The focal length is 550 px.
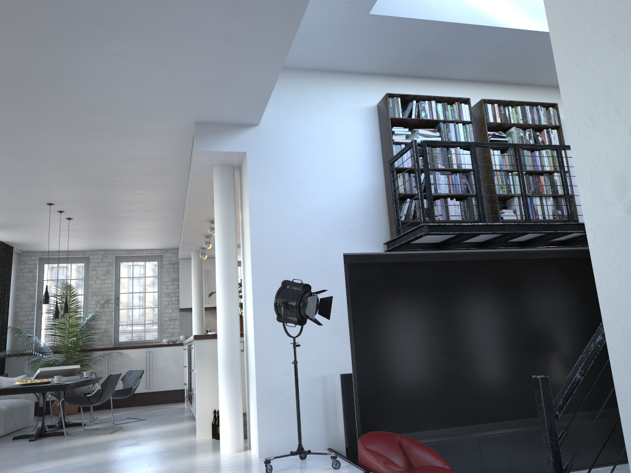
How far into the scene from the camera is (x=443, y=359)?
19.3ft

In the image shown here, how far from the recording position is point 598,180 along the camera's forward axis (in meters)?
1.08

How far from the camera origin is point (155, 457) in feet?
17.9

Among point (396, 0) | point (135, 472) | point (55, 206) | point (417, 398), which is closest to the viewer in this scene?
point (135, 472)

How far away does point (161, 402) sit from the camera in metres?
11.2

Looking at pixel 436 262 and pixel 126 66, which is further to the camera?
pixel 436 262

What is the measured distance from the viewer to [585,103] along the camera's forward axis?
1115 millimetres

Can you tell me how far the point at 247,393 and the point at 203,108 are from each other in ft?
9.75

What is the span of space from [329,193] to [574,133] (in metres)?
4.74

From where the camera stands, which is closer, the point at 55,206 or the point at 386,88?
the point at 386,88

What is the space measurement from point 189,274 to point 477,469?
7854 millimetres

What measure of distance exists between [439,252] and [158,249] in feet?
26.0

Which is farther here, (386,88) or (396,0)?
(386,88)

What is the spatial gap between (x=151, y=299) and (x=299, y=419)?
833cm

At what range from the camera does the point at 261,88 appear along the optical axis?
5.02 m

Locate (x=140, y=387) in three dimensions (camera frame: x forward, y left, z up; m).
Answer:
(11.06, 3.55, -3.50)

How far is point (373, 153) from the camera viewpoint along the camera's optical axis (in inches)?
241

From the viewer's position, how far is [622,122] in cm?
103

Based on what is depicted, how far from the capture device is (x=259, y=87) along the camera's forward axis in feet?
16.4

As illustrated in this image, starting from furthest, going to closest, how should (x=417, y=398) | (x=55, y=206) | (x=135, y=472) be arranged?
(x=55, y=206) > (x=417, y=398) > (x=135, y=472)

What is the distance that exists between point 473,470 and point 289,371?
7.15 feet

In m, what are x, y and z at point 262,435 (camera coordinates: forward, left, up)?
(5.10, 0.49, -2.07)

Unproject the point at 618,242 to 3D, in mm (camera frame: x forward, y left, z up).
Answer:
(1035, -575, -53)
